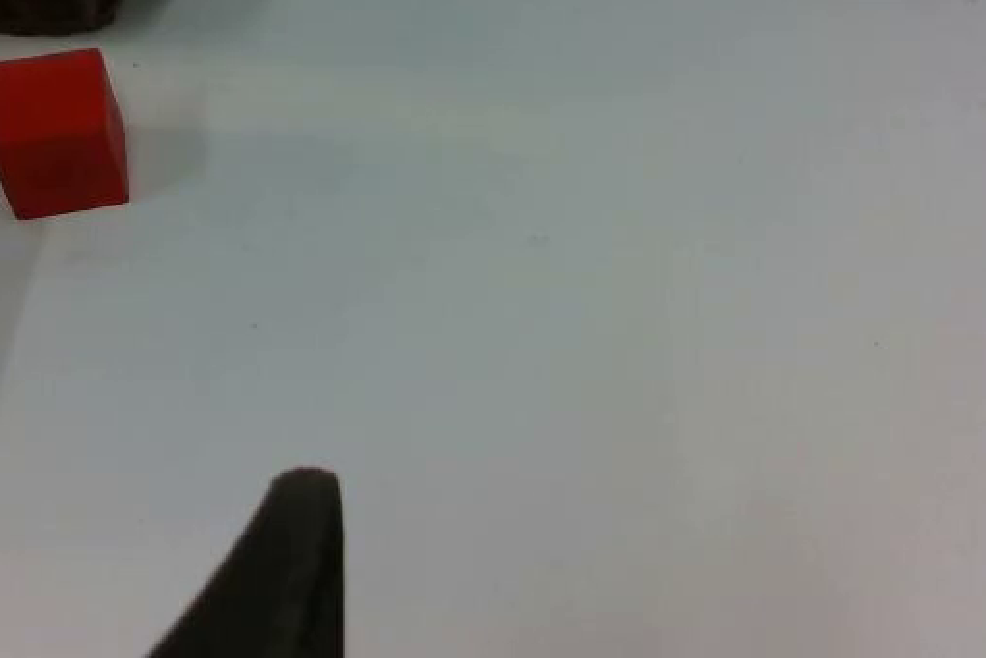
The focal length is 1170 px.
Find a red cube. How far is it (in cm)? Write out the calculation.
Position in the image: (60, 130)
Edge pixels: (43, 56), (66, 213)
Span in the image = √((66 − 43)² + (213 − 56)²) = 159 px
True span ≈ 6.6 cm
Distance from the camera = focal length × true span / span in the image = 1170 × 6.6 / 159 = 48.6 cm
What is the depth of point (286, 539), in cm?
9.8
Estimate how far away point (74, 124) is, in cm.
47.0
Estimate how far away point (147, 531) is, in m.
0.409
